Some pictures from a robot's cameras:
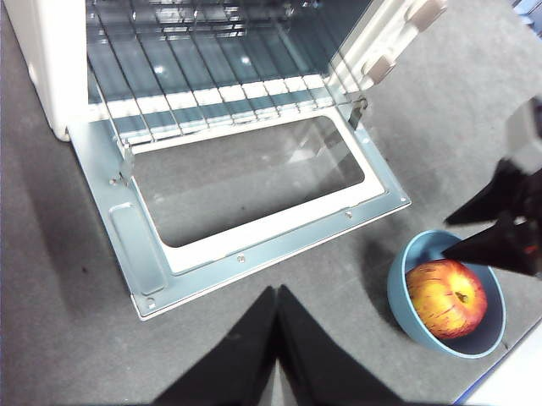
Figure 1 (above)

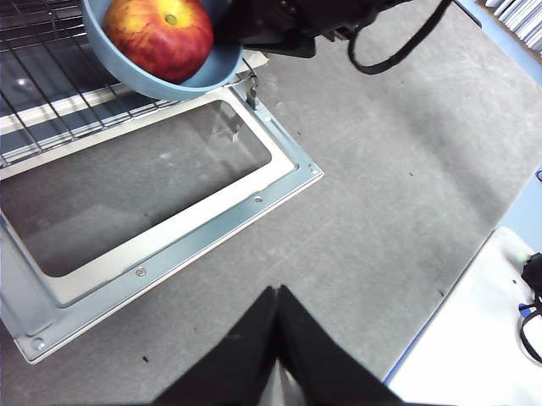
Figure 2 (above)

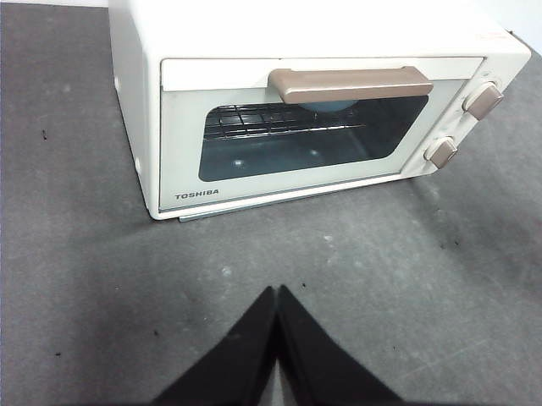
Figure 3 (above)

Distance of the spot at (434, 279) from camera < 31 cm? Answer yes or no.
No.
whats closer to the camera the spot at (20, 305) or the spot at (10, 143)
The spot at (20, 305).
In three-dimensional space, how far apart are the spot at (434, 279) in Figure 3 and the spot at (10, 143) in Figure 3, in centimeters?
Approximately 49.0 cm.
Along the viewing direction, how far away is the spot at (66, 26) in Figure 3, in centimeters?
Approximately 56.2 cm.
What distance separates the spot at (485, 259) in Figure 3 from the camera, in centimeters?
Approximately 47.9 cm.
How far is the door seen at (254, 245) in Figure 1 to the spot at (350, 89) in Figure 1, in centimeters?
Approximately 25.7 cm.
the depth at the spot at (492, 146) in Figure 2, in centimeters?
Approximately 64.0 cm.
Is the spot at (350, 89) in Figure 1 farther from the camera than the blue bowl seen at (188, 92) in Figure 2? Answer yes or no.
Yes.
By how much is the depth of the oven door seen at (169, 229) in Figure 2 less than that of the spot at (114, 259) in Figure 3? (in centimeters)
4.9 cm.
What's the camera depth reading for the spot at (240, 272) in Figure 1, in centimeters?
Approximately 30.6 cm.
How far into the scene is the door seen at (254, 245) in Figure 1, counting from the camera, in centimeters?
Approximately 32.2 cm.
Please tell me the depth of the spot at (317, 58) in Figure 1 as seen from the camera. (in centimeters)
Approximately 44.6 cm.
